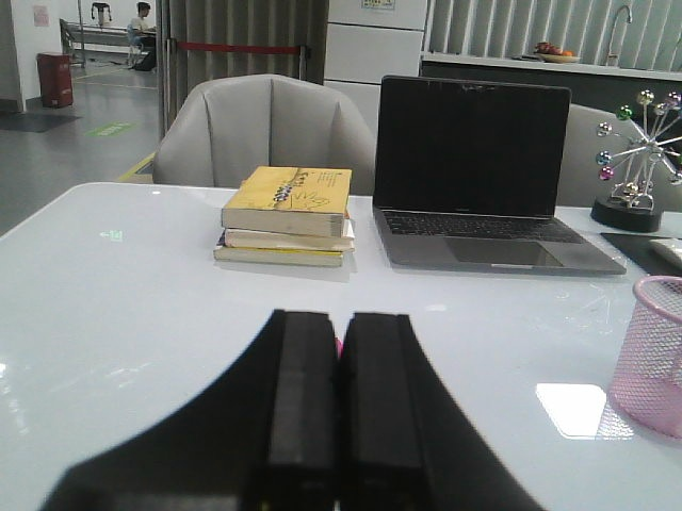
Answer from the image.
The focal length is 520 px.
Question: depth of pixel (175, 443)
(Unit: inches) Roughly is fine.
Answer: About 3in

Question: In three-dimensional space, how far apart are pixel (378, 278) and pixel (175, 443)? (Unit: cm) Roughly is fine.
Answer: About 55cm

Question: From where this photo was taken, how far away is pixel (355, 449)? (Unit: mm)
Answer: About 73mm

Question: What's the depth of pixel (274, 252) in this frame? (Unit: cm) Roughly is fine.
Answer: About 62cm

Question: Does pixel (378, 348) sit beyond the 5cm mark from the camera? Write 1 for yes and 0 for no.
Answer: 1

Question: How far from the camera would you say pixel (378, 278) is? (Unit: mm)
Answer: About 614mm

